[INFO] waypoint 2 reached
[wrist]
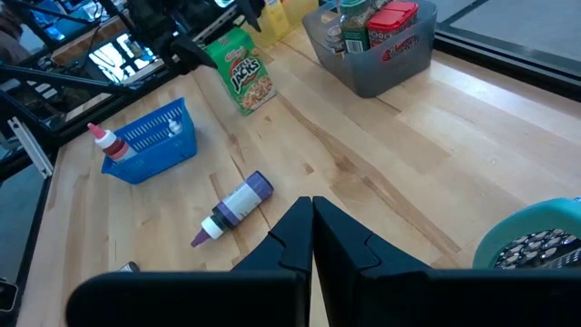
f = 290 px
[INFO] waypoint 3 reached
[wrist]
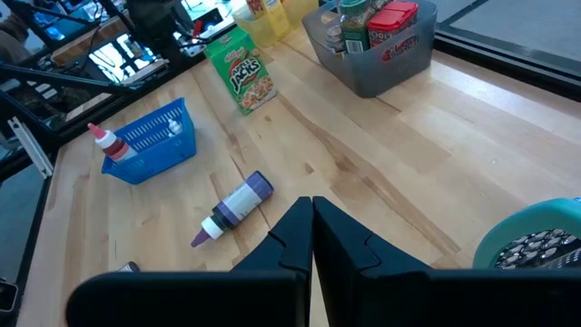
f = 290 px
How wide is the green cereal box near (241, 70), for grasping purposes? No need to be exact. 7 cm
